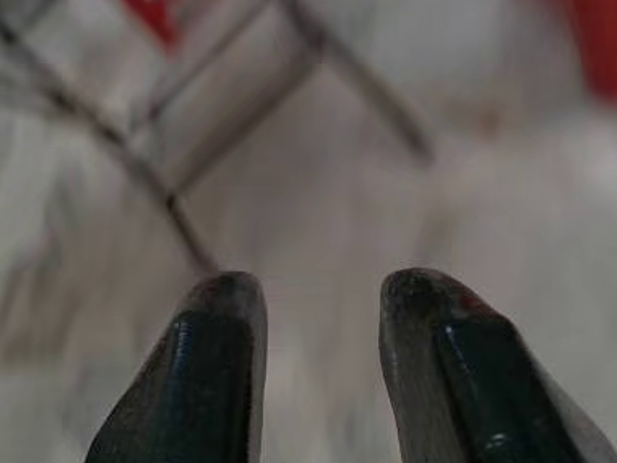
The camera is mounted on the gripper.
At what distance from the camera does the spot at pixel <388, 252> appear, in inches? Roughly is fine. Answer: Its depth is about 40 in.
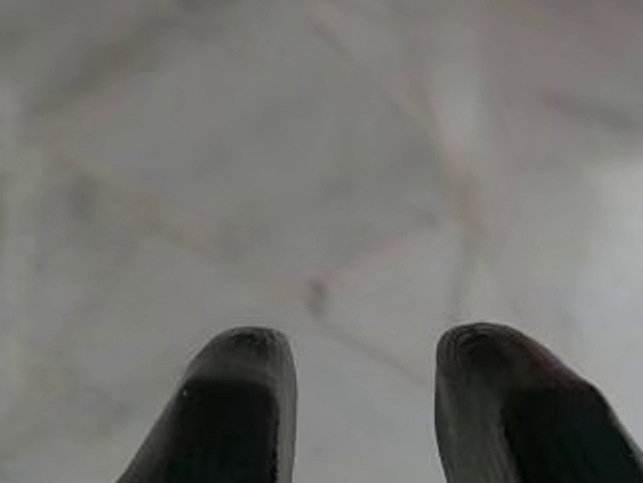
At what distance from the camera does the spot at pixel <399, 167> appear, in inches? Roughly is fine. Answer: Its depth is about 32 in.
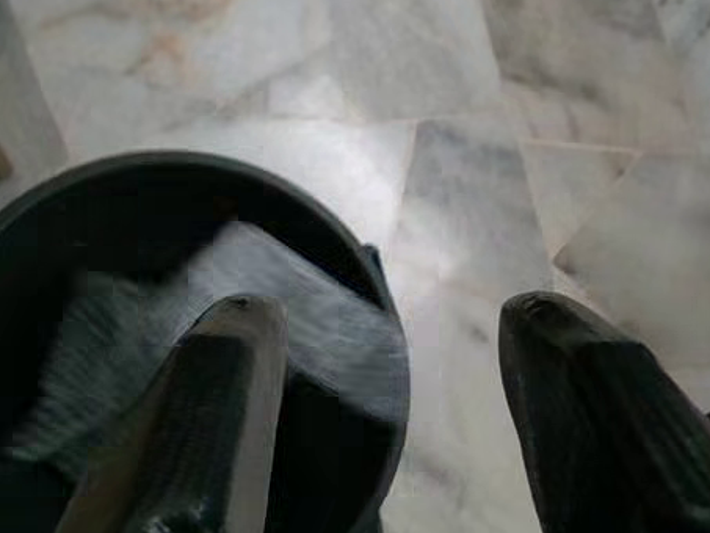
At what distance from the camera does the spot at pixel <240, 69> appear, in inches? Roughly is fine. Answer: Its depth is about 29 in.
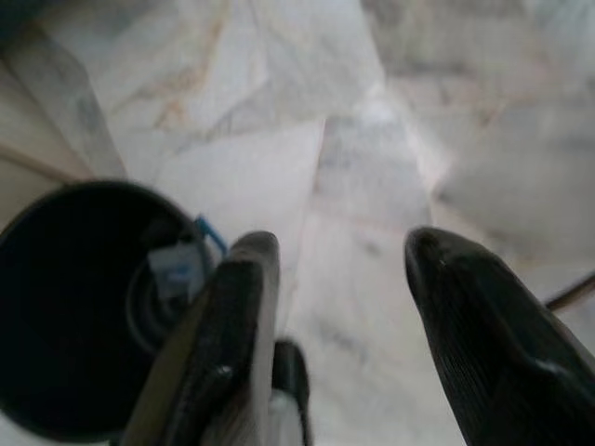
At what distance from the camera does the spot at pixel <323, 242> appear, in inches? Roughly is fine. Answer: Its depth is about 27 in.
